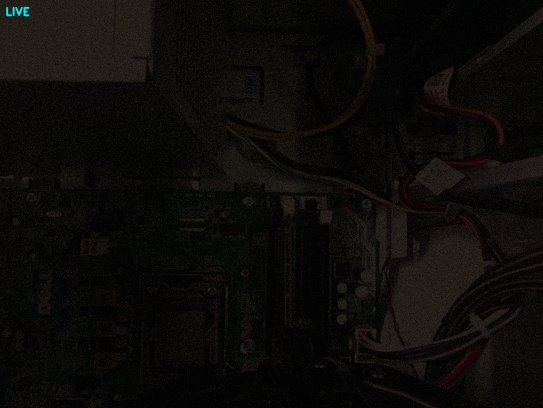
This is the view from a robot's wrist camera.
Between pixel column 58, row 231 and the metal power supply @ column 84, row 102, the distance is 158 mm.
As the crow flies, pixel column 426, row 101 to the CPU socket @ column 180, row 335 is 185 mm.
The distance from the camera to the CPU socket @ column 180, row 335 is 198 mm.
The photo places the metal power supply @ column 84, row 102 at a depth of 79 mm.
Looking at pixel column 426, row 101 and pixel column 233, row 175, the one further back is pixel column 233, row 175.
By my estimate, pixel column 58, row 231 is 205 mm from the camera.
